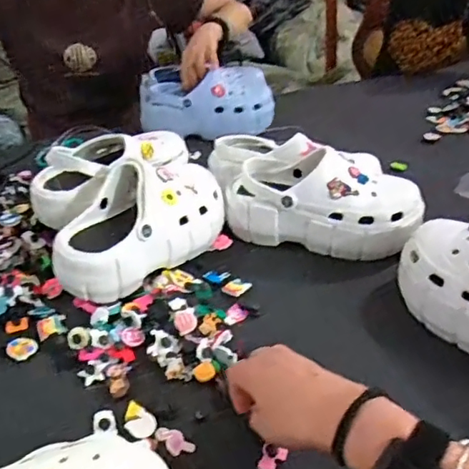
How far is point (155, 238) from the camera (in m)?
0.632
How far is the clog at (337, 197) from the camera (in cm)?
72.4
